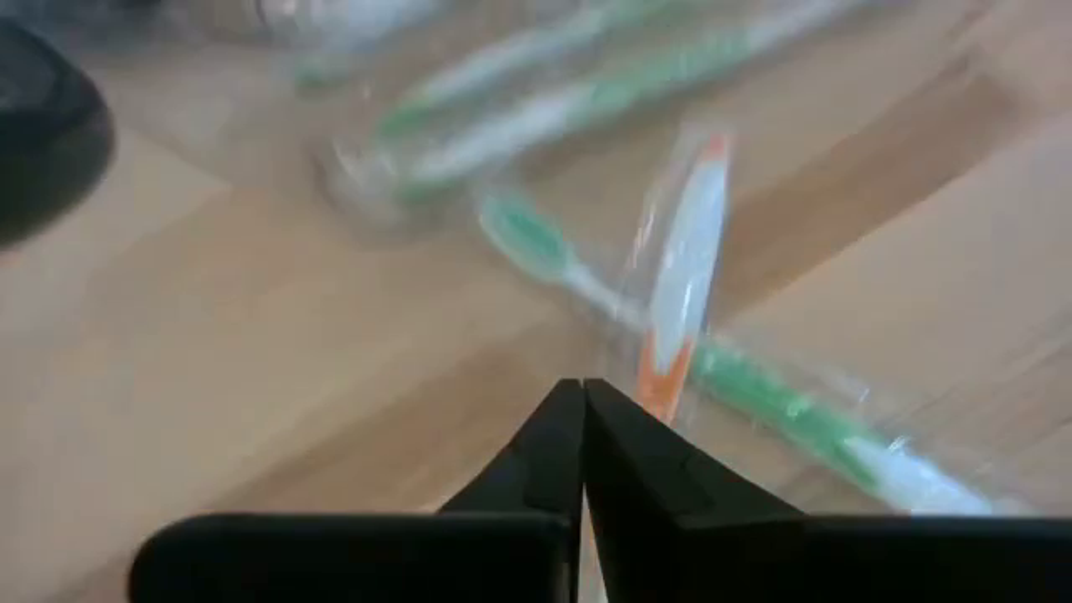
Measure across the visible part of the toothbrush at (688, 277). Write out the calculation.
Actual size ≈ 1.6 cm
Opposite edges: (659, 271), (711, 282)
Size in pixels = √((711 − 659)² + (282 − 271)²) = 53 px
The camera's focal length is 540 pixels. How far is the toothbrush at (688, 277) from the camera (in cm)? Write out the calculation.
Distance = focal length × actual size ÷ size in pixels = 540 × 1.6 ÷ 53 = 16.3 cm
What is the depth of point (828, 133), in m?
0.167
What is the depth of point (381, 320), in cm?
17.2
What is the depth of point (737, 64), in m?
0.177
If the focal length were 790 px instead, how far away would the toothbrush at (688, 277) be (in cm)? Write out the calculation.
Distance = focal length × actual size ÷ size in pixels = 790 × 1.6 ÷ 53 = 23.8 cm
